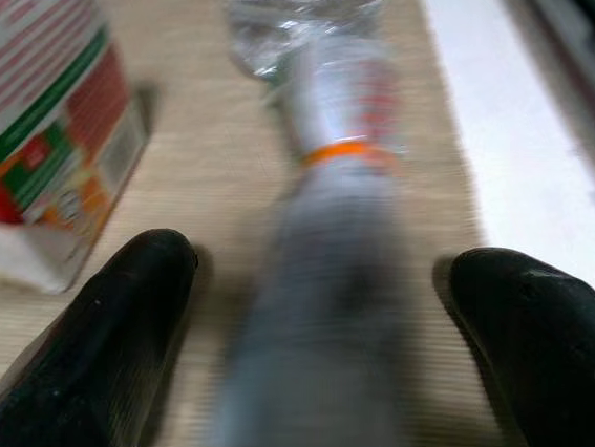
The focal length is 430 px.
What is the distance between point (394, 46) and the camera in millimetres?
172

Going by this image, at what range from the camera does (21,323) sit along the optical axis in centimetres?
10.1

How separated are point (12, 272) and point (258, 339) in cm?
6.7

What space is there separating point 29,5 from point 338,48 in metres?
0.084

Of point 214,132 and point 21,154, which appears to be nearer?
point 21,154

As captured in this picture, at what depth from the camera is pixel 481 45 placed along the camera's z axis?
17.8 centimetres

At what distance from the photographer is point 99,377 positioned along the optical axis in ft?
0.197

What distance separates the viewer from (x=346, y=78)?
126 millimetres

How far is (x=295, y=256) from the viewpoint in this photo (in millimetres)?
90

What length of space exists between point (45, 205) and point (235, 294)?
2.00 inches

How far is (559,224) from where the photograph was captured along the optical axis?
0.118 meters

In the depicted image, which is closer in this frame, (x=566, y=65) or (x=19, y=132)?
(x=19, y=132)

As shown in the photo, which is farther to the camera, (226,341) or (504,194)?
(504,194)

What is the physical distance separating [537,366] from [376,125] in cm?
7.5

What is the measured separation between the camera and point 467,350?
0.094 metres

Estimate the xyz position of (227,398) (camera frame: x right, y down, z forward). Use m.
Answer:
(-0.013, 0.033, 0.078)

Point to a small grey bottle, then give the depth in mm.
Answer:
(318, 292), 83 mm

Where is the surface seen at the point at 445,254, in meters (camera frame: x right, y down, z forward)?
(0.038, 0.008, 0.109)
